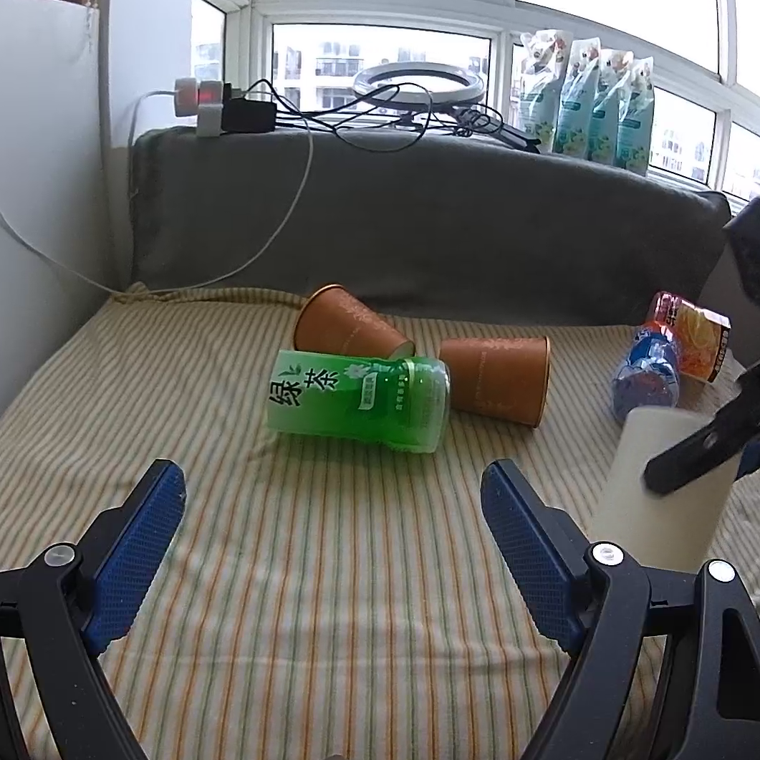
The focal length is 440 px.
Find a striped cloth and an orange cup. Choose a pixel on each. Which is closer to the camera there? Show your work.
Striped cloth: pixel (335, 602), depth: about 20.2 cm
Orange cup: pixel (498, 378), depth: about 31.1 cm
Comparison: 20.2 < 31.1
Closer to the camera: striped cloth
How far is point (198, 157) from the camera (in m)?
0.487
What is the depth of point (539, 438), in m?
0.321
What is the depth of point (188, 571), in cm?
21.1
